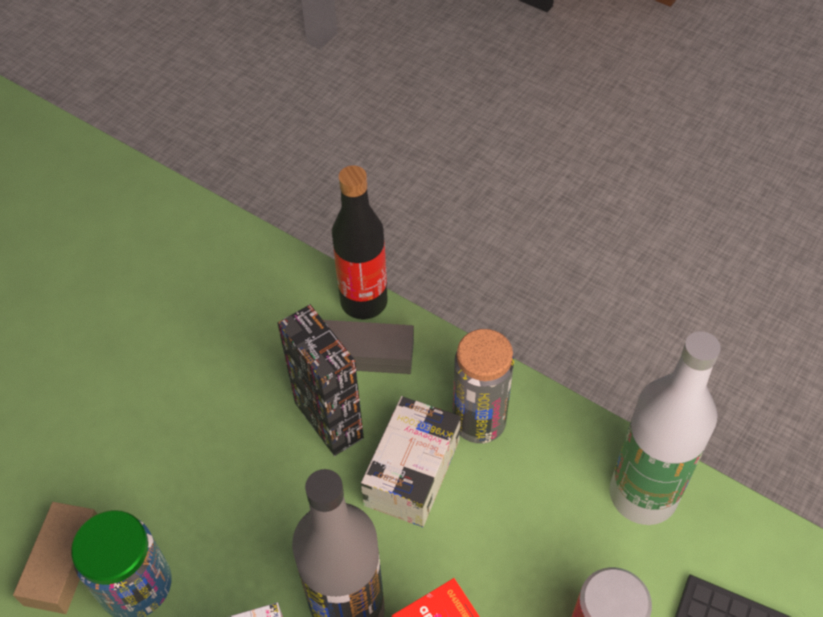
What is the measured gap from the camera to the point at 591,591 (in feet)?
3.138

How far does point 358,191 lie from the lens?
43.69 inches

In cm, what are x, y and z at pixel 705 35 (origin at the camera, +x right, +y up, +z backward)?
(77.4, 71.9, -272.1)

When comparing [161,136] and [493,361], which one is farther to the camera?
[161,136]

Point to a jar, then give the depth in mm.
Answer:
(121, 564), 987 mm

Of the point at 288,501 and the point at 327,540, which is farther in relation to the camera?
the point at 288,501

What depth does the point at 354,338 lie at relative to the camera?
4.025 feet

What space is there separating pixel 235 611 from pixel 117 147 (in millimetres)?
702

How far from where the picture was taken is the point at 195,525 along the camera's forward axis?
3.707ft

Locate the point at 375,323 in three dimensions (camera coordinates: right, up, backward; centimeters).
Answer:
(-4.3, -1.8, -123.9)

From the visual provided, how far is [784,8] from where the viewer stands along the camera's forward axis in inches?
109.40

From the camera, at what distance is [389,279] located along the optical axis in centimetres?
228.1

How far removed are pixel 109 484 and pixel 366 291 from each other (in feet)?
1.203

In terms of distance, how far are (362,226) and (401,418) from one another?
8.53 inches

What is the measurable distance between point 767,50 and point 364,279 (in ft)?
6.168

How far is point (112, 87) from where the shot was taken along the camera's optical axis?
2.642m

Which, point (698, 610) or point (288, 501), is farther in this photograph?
point (288, 501)

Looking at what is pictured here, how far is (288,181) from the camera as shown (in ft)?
8.044
